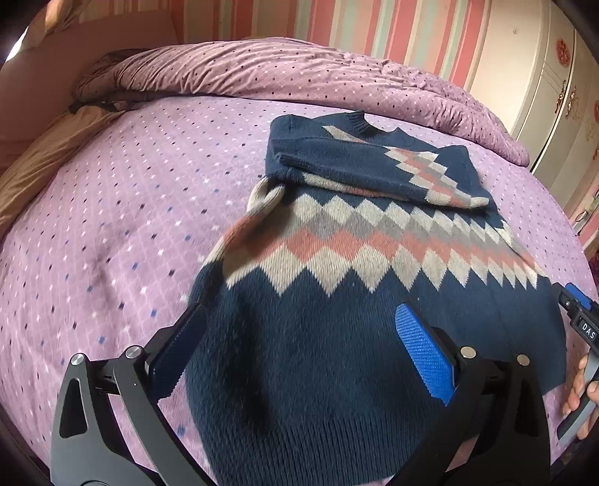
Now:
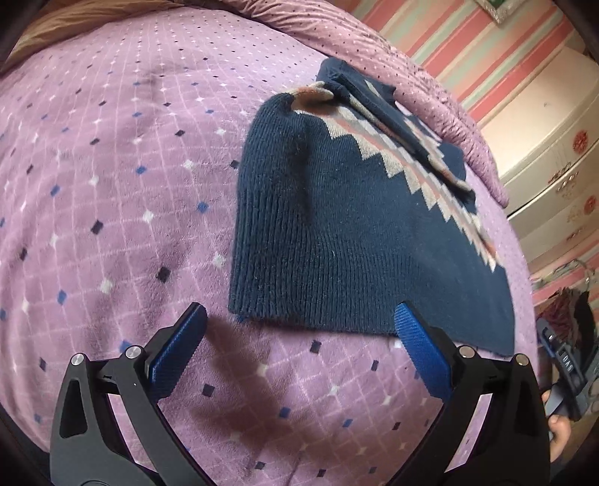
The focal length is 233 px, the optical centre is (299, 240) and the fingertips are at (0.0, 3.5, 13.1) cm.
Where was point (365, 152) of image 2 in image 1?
[329, 284]
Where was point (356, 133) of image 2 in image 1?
[317, 249]
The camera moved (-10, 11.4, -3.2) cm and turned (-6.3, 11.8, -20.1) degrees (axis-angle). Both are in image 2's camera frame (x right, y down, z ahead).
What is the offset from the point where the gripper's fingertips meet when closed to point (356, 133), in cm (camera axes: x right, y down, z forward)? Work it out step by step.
In image 1: (317, 249)
Lens distortion: too large to triangulate
Depth ≈ 26.4 cm
Right of the camera ≈ 7.2 cm
Down from the camera ≈ -13.4 cm
From the fingertips = (right, down, depth) - fingertips = (7.2, -13.4, 26.4) - (0.0, 3.5, 13.1) = (7.2, -16.9, 13.3) cm
Between the fingers? no
